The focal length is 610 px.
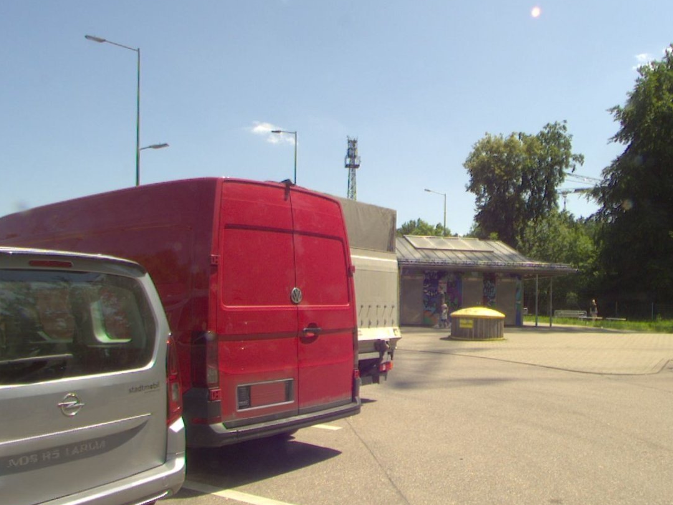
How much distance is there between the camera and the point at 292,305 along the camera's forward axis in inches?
219

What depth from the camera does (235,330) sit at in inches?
200

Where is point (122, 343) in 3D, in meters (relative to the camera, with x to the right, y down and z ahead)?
(-1.29, 0.53, 3.83)

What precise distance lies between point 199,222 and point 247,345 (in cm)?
105

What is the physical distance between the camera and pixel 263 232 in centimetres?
541

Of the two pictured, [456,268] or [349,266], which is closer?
[349,266]

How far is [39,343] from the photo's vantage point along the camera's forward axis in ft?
11.2

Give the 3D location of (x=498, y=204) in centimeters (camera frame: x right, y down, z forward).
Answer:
(1720, -492, 6369)

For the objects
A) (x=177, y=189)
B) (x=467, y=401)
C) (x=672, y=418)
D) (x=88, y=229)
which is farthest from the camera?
(x=467, y=401)

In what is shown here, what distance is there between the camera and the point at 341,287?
6.10 meters

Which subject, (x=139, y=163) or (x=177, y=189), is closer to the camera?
(x=177, y=189)

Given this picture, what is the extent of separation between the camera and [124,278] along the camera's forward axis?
13.2 ft

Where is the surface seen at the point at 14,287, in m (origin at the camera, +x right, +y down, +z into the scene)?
(-1.68, 0.18, 3.39)

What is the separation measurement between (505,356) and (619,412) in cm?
814

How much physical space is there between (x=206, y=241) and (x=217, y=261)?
0.61 feet

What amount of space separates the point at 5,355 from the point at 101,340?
3.89ft

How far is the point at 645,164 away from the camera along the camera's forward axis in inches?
1981

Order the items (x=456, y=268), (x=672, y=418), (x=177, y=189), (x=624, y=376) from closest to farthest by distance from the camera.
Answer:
(x=177, y=189) < (x=672, y=418) < (x=624, y=376) < (x=456, y=268)

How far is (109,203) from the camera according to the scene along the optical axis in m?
6.17

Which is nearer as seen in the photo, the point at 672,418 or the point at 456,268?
the point at 672,418

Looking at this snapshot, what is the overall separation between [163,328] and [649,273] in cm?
5209

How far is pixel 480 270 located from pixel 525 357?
40.4ft

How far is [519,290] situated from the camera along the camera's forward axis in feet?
97.4
